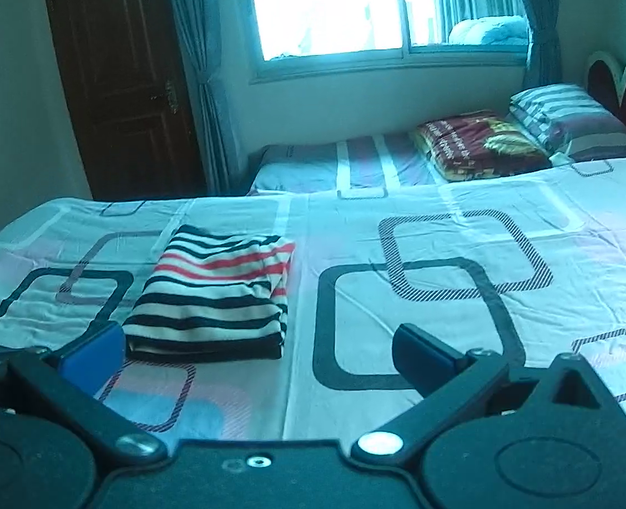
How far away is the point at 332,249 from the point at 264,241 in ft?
0.387

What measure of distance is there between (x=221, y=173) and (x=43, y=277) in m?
1.623

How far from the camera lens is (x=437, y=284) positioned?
58.6 cm

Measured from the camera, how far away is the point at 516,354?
0.439 metres

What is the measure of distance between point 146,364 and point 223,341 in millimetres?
111

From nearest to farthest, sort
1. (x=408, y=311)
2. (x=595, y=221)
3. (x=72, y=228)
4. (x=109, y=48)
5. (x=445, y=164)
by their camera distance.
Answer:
(x=408, y=311)
(x=595, y=221)
(x=72, y=228)
(x=445, y=164)
(x=109, y=48)

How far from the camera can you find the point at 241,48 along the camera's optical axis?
79.96 inches

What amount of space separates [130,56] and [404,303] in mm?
2233

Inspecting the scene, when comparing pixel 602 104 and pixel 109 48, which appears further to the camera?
pixel 109 48

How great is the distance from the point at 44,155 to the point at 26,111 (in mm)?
304

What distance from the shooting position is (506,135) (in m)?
1.619

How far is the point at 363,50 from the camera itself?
204.9 centimetres

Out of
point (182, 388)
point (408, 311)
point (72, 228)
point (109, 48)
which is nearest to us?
point (182, 388)

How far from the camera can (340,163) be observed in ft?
6.287

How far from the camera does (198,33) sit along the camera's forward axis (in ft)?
6.049

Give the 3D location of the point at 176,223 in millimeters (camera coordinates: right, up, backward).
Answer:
(-286, 63, -835)

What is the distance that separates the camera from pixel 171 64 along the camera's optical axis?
2.054m

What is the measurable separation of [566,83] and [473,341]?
220.5cm

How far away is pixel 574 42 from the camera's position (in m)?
1.787

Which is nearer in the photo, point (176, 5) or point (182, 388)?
point (182, 388)

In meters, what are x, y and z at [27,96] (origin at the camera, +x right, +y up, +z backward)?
(-1.668, 0.928, -1.887)

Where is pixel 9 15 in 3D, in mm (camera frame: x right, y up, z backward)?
(-1737, 1394, -1620)

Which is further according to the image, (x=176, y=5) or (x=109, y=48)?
(x=109, y=48)
